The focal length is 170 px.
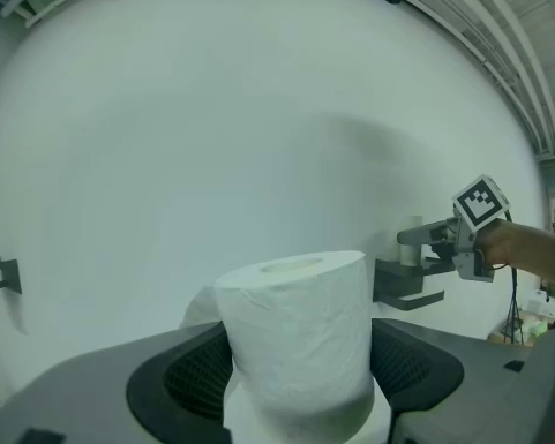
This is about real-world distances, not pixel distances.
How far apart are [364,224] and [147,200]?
416 mm

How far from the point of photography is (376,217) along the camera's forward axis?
1.087 feet

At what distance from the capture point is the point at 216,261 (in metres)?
0.292

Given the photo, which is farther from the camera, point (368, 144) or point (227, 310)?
point (368, 144)

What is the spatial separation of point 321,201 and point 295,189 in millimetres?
53

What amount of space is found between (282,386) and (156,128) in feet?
1.386

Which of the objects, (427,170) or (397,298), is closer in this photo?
(397,298)

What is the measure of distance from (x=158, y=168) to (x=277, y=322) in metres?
0.346

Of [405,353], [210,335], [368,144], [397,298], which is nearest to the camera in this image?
[405,353]

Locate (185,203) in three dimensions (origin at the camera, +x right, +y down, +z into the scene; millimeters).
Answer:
(-161, -34, 293)

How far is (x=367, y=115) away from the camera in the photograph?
34.5cm

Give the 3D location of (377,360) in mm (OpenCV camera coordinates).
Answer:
(47, 66, 59)

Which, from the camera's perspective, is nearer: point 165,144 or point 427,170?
point 165,144

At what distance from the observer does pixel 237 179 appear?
0.305m

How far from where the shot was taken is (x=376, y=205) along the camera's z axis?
333 millimetres

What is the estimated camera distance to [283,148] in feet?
1.044

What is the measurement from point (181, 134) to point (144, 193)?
0.126 metres

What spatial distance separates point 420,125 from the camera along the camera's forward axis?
366mm

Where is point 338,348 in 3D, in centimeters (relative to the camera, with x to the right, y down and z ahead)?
(2.2, 4.8, 5.3)

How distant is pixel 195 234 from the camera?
29.1cm

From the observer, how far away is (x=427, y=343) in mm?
37

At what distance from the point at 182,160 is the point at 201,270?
0.197 m

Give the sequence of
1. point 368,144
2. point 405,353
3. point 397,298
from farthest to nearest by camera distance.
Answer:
point 368,144 → point 397,298 → point 405,353
